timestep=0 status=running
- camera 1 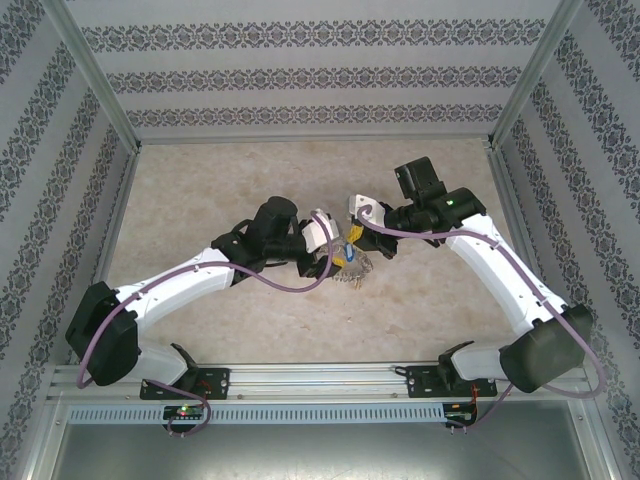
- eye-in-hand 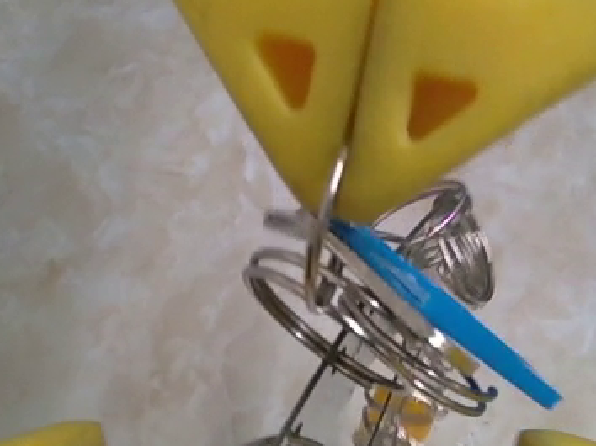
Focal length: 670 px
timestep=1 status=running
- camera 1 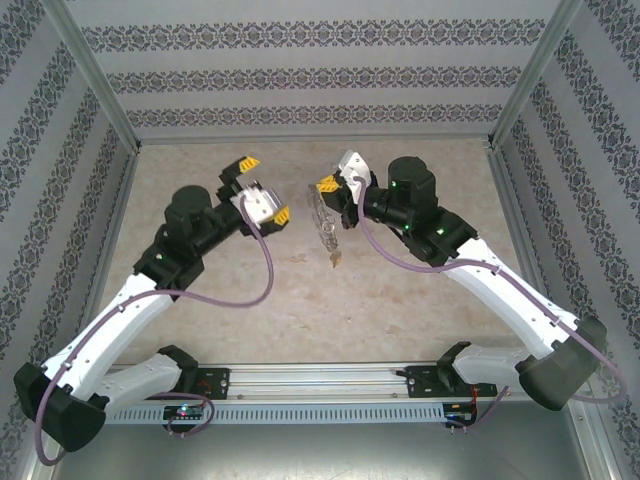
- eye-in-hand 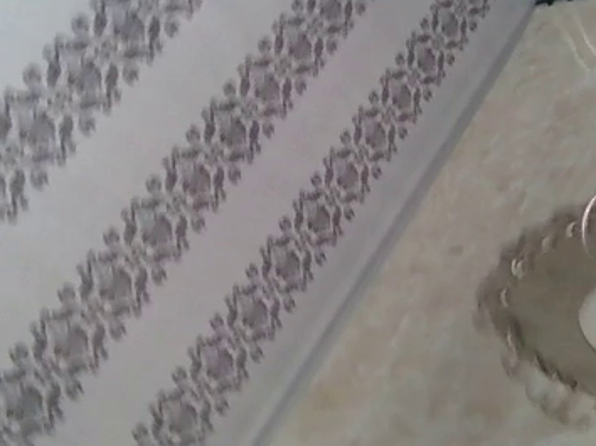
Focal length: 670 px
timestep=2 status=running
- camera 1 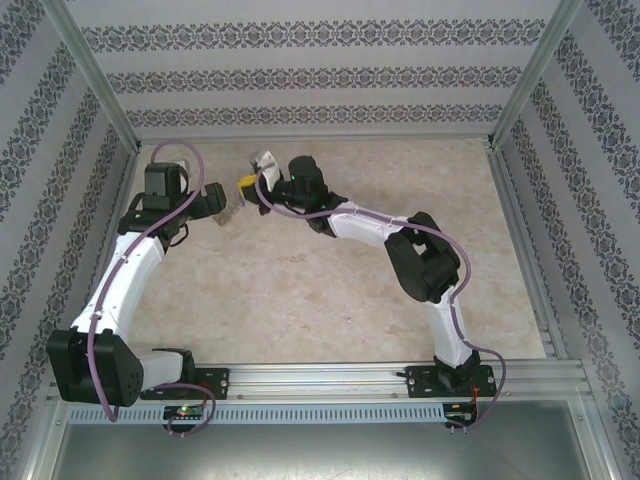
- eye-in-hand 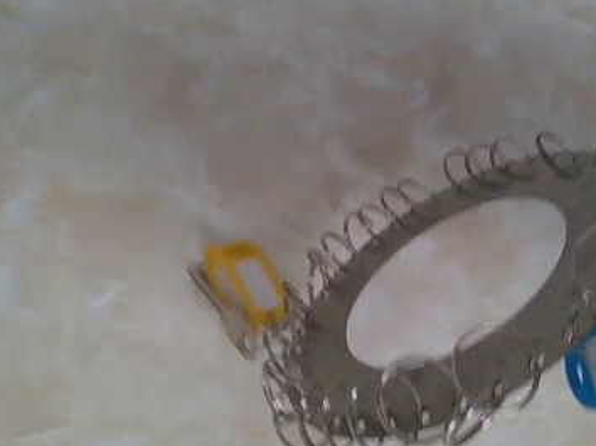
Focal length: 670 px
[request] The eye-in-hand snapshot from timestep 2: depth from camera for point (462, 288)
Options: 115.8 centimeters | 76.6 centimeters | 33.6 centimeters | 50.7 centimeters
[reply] 33.6 centimeters
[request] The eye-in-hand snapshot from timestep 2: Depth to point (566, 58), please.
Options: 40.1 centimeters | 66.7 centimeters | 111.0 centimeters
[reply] 40.1 centimeters
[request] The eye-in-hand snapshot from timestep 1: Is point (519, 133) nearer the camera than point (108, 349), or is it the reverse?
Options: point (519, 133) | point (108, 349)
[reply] point (108, 349)
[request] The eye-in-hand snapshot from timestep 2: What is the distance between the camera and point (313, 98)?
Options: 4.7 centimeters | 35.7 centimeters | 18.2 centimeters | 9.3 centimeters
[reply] 35.7 centimeters
